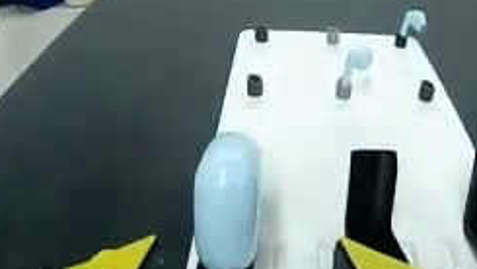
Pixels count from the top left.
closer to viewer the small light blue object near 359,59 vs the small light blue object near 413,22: small light blue object near 359,59
